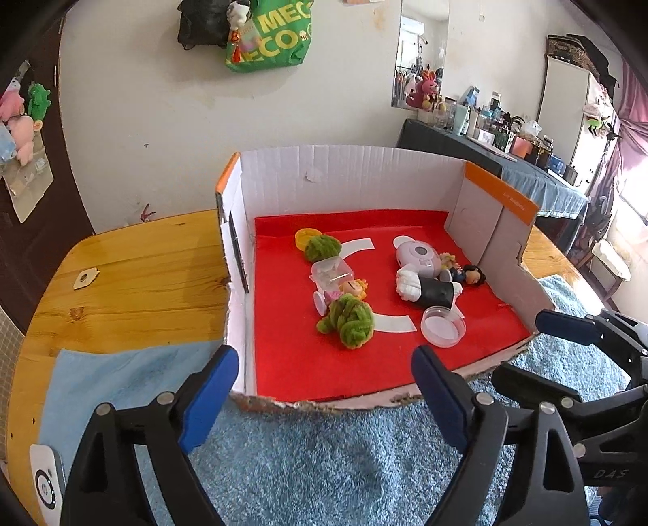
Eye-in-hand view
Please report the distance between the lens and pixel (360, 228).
~30.5 centimetres
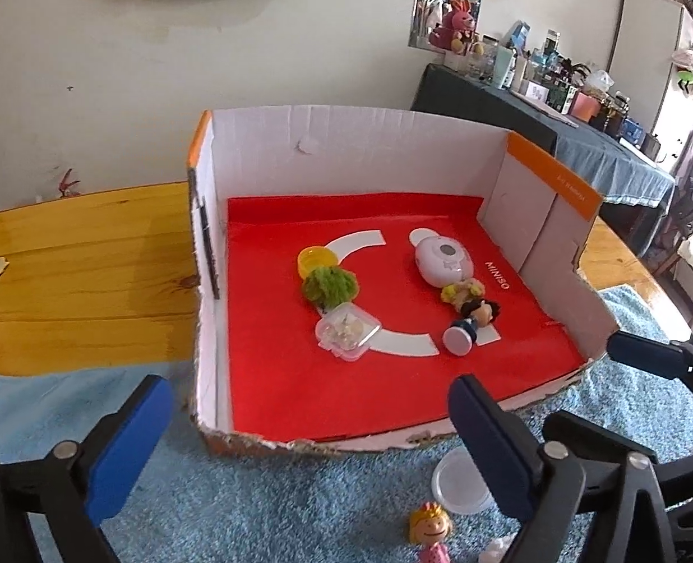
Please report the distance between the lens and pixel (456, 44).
~100.7 centimetres
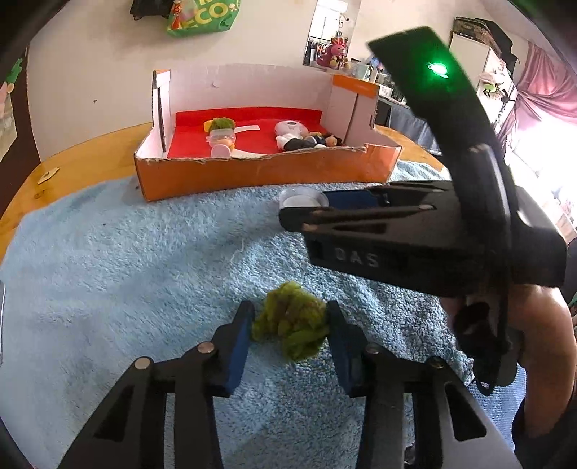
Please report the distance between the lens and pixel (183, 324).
~11.2 centimetres
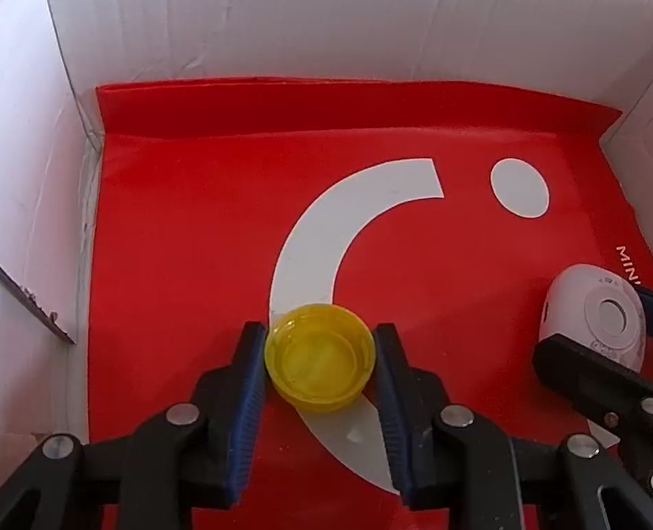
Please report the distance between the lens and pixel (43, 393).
~9.7 centimetres
